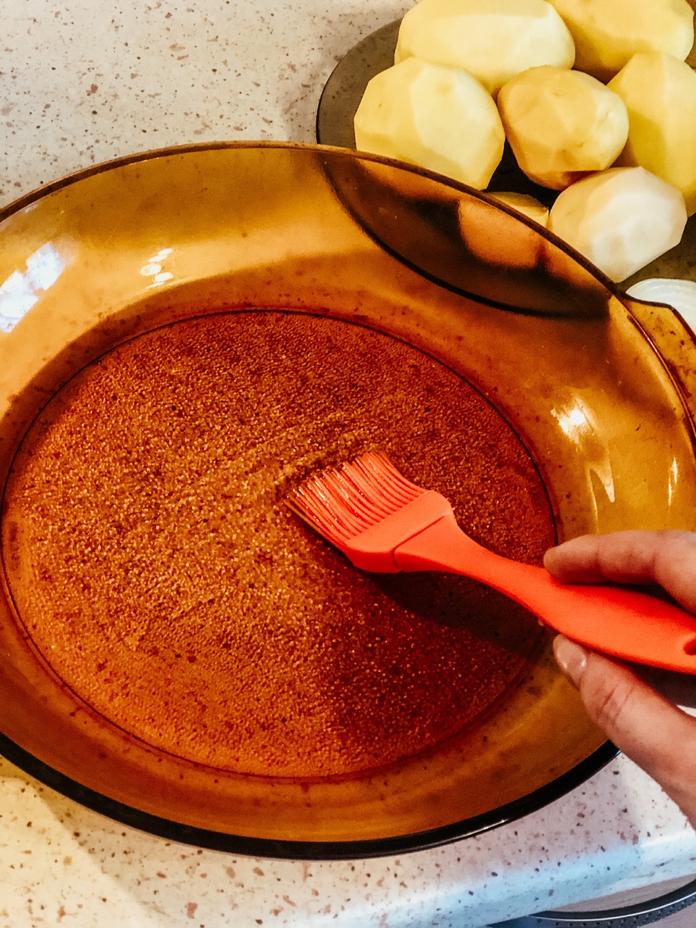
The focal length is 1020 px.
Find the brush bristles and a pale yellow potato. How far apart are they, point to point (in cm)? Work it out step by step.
Brush bristles: at (353, 497), depth ≈ 38.2 cm
Pale yellow potato: at (432, 121), depth ≈ 41.5 cm
Difference in the image plane ≈ 15.6 cm
Depth difference = 41.5 − 38.2 = 3.3 cm
Straight-line distance = √(difference in the image plane² + depth difference²) = √(15.6² + 3.3²) = 15.9 cm
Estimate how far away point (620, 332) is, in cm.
40.4
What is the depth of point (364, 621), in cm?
36.7
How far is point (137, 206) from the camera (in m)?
0.427
